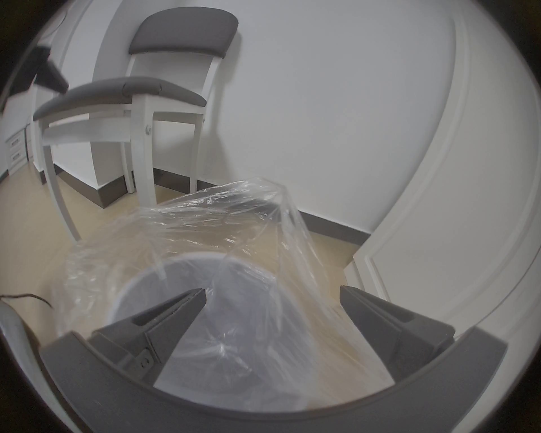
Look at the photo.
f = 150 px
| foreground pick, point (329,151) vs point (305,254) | point (329,151) |
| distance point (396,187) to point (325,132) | 426 mm |
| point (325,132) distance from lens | 469 mm |
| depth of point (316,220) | 680 mm |
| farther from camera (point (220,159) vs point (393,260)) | point (220,159) |
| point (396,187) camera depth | 540 mm |
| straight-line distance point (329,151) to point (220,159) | 437 mm |
